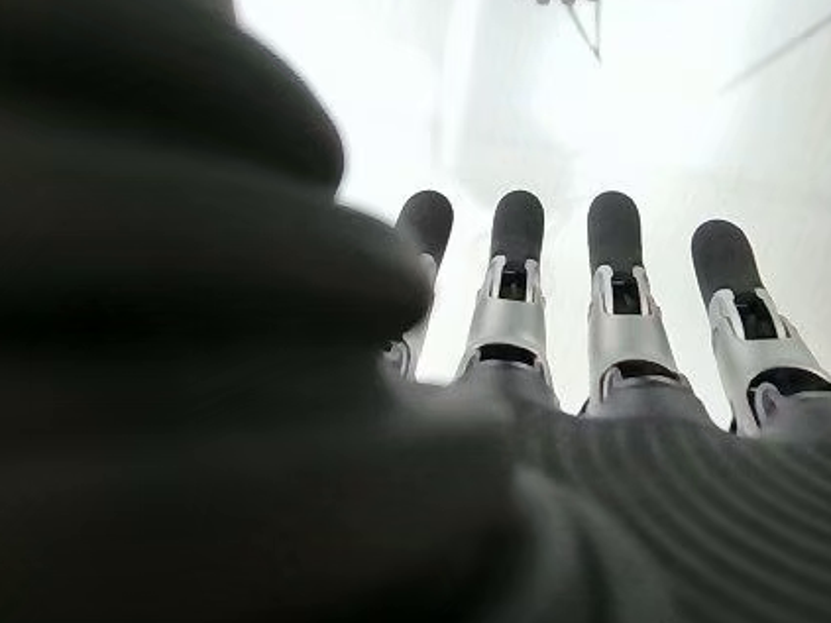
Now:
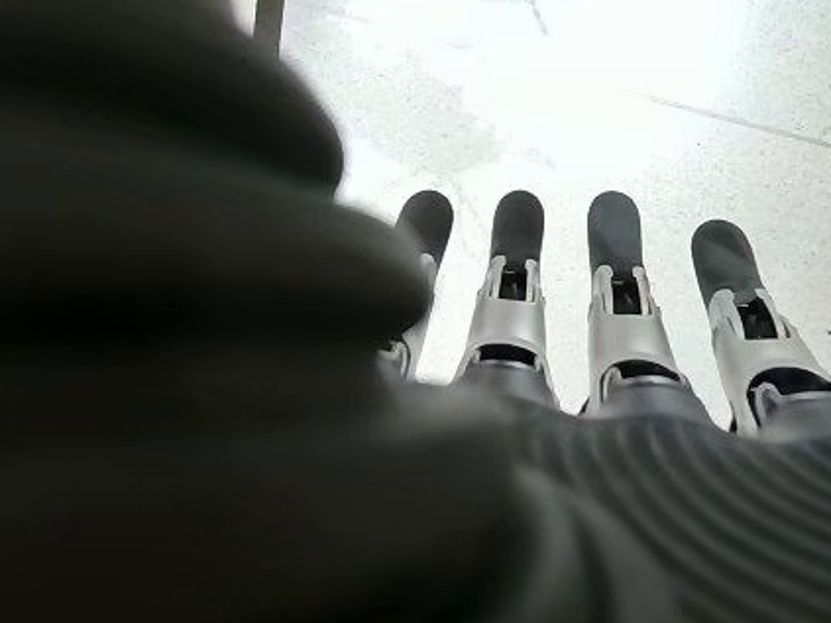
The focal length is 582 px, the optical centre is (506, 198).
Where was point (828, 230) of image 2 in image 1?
[780, 263]
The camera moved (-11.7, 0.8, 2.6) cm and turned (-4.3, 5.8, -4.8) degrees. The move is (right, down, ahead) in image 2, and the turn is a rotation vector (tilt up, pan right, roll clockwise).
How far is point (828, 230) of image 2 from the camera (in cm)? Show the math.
In image 1: (780, 263)
Lens distortion: small
Without the rotation = (780, 263) rotated by (4.3, -5.8, 4.8) degrees = (705, 237)
Disparity in x = 705 − 828 = -123 px
Pixels from centre = 705 − 506 = 199 px
Depth = (focal length × move right − pixels from centre × move ahead) ÷ disparity = (582 × (-11.7) − 199 × 2.6) ÷ (-123) = (-6809.4 − 517.4) ÷ (-123) = -7326.8 ÷ (-123) = 59.6 cm
